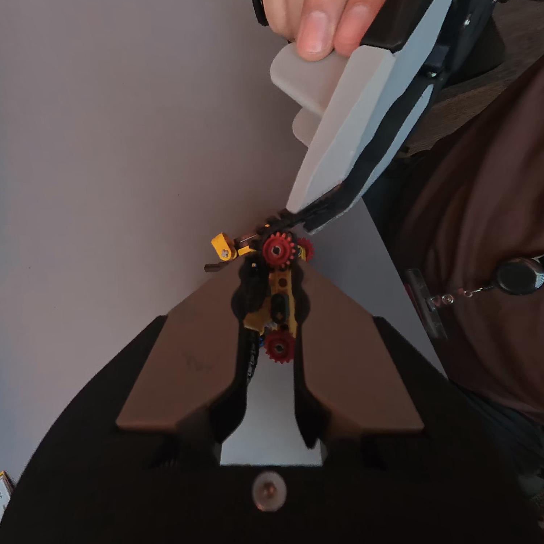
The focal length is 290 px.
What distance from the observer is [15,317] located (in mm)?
197

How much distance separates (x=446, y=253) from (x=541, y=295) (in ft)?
0.247

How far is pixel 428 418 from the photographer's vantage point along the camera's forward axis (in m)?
0.063

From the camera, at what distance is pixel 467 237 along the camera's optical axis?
255mm

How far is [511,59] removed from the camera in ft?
3.857

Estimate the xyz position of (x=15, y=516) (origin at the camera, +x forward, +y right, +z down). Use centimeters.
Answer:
(4.8, -4.4, 4.2)

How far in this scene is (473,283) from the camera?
256 mm

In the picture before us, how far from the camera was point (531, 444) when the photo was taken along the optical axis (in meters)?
0.334

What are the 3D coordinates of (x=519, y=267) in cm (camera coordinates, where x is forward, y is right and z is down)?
(22.6, 19.2, -0.2)

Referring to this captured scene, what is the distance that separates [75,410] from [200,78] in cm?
25.4

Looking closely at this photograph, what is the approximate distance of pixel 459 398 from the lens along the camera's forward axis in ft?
0.224

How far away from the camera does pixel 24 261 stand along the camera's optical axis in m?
0.204

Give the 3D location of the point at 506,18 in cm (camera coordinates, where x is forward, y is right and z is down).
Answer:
(120.8, 92.1, -98.8)

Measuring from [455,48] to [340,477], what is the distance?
18.8 cm

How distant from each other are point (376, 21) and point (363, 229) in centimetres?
13.6

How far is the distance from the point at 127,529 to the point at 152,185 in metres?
0.216

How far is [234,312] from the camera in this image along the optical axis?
0.319 feet
